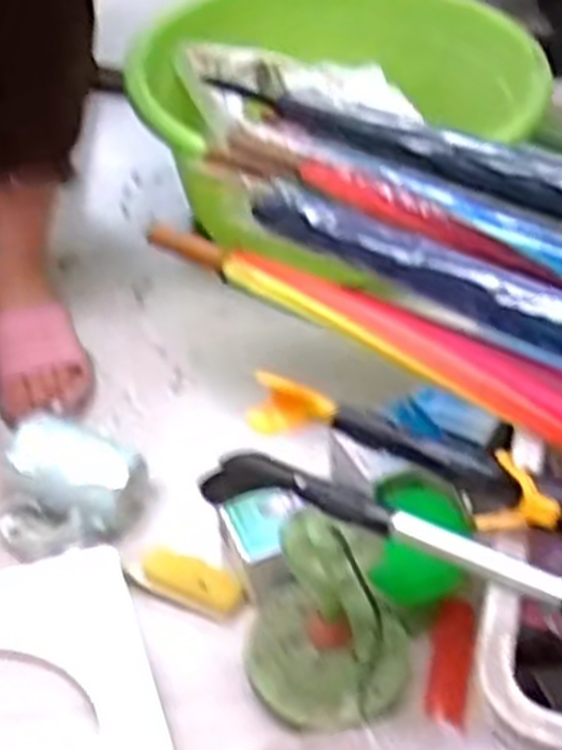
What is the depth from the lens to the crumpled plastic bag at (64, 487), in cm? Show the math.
Edge pixels: (0, 489), (150, 489)
Real size across the view ≈ 13.6 cm
Apparent size = 150 - 0 = 150 px
Focal length ≈ 1030 px
Distance = focal length × real size / apparent size = 1030 × 13.6 / 150 = 93.4 cm
